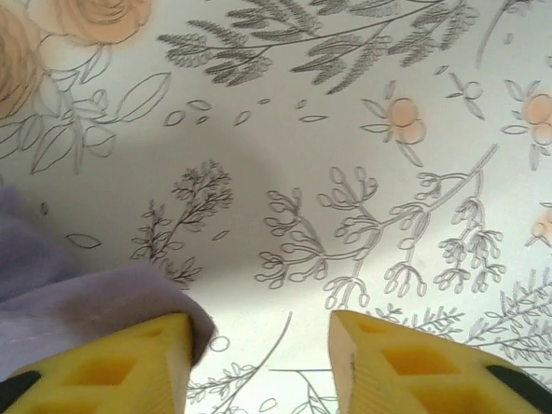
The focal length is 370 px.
State the distance between the gripper fingertips and the flowered table cover located at column 312, row 141. Answer: 6.2 cm.
State the distance between the gripper fingertips and the cloth located at column 26, row 306. Answer: 6.1 cm.
